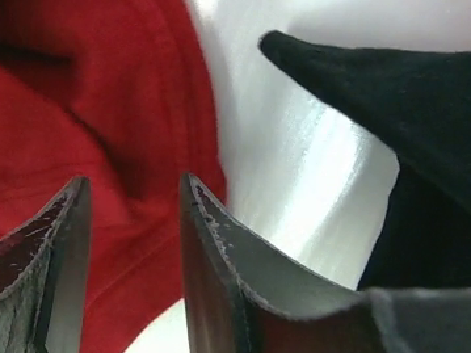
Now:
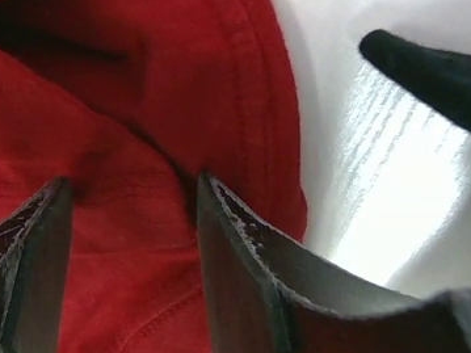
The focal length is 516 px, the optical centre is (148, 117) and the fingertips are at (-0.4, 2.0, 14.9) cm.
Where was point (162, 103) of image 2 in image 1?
[98, 99]
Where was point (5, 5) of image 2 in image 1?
out of view
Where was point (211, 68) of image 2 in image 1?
[139, 67]
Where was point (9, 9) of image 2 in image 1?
out of view
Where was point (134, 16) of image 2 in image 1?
[73, 24]
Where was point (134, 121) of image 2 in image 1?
[78, 114]
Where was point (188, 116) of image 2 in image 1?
[121, 109]
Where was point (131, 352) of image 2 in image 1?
[89, 321]
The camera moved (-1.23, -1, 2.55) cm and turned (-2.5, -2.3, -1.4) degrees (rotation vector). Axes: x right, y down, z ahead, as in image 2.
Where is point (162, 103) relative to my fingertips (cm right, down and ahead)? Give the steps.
In image 1: (98, 99)
Lens distortion: small
With the camera's turn undone = (98, 99) rotated by (2.5, 2.3, 1.4) degrees = (119, 76)
Shift in x = 119 − 162 = -43 px
Pixels from centre = 119 − 148 = -29 px
Depth = (focal length × move right − pixels from centre × move ahead) ÷ shift = (516 × (-1.23) − (-29) × 2.55) ÷ (-43) = (-634.68 − (-73.95)) ÷ (-43) = -560.73 ÷ (-43) = 13.0 cm
Right of the camera = (x − centre x) × depth ÷ focal length = (162 − 148) × 13.0 ÷ 516 = 0.4 cm
Down from the camera = (y − centre y) × depth ÷ focal length = (103 − 117) × 13.0 ÷ 516 = -0.4 cm
Offset = (right, down, depth) − fingertips = (0.4, -0.4, 13.0) − (-0.4, 2.0, 14.9) = (0.8, -2.4, -1.9) cm
Would the fingertips close on that exact spot? no
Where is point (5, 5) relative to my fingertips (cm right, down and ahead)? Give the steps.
In image 1: out of view, so can't triangulate
Depth ≈ 13.6 cm
Right of the camera = (x − centre x) × depth ÷ focal length = (5 − 148) × 13.6 ÷ 516 = -3.8 cm
Down from the camera = (y − centre y) × depth ÷ focal length = (5 − 117) × 13.6 ÷ 516 = -3.0 cm
Offset = (right, down, depth) − fingertips = (-3.8, -3.0, 13.6) − (-0.4, 2.0, 14.9) = (-3.4, -5.0, -1.3) cm
Would the fingertips close on that exact spot? no
